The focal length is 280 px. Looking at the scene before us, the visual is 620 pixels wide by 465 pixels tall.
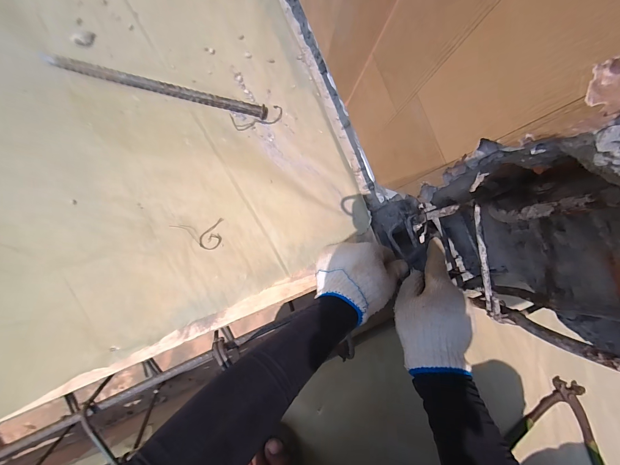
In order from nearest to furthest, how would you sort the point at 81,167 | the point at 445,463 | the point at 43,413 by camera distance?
1. the point at 445,463
2. the point at 81,167
3. the point at 43,413

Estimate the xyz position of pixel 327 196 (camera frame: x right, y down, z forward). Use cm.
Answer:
(2.8, -5.9, 45.7)

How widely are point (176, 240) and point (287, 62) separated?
0.343m

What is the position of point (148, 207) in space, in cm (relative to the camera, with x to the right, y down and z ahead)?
(-24.6, -3.8, 42.4)

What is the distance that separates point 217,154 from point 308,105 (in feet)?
0.562

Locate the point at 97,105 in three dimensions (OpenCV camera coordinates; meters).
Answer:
(-0.323, -0.193, 0.424)

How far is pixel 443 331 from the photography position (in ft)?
1.047

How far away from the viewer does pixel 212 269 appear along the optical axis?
43.0 centimetres

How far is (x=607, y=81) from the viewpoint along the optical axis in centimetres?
9.4

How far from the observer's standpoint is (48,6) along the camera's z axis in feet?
1.410

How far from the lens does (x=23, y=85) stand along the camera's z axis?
0.404 metres

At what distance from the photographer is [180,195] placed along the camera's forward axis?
43.0cm

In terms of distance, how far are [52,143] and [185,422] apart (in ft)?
1.381

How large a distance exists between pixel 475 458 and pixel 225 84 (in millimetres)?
575

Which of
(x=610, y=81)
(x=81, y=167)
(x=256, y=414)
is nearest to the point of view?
(x=610, y=81)

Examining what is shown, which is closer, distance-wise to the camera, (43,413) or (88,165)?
(88,165)

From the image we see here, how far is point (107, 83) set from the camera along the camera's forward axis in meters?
0.430

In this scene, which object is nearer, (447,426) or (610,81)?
(610,81)

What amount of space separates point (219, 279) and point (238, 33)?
1.322ft

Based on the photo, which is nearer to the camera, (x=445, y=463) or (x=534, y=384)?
(x=445, y=463)

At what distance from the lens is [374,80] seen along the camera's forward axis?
0.223 metres

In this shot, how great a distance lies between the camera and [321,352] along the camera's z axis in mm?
296

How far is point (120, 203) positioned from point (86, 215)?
51 millimetres
